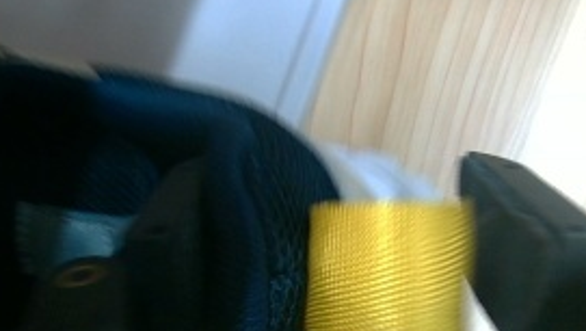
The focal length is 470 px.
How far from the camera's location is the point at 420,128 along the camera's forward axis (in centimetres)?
18.6

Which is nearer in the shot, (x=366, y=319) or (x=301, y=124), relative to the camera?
(x=366, y=319)

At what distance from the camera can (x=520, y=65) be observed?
0.609 ft

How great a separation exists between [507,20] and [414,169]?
0.072 metres

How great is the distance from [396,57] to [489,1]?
0.146 ft

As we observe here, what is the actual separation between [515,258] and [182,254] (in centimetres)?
5.7

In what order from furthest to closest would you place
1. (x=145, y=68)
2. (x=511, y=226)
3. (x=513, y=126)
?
(x=145, y=68) → (x=513, y=126) → (x=511, y=226)

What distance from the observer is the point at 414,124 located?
18.7 cm

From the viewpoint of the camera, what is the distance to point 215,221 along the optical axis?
0.091m

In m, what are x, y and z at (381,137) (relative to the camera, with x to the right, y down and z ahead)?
(0.036, -0.011, 0.188)

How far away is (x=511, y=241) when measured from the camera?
0.081m

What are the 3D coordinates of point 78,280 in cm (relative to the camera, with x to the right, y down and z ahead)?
(-3.3, 1.8, 7.4)

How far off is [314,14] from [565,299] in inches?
5.97

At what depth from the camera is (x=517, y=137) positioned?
0.179 metres

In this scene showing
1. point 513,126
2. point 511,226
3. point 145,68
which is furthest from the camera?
point 145,68

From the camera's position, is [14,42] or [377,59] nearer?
[377,59]

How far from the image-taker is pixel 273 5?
0.199 meters

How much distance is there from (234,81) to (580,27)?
0.140m

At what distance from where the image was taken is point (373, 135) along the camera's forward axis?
0.619 feet

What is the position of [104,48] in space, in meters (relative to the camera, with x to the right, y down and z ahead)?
(-0.080, -0.050, 0.208)

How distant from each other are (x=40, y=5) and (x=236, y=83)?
0.100 m

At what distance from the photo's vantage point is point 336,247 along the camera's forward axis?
0.299 ft

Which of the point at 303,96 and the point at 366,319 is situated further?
the point at 303,96
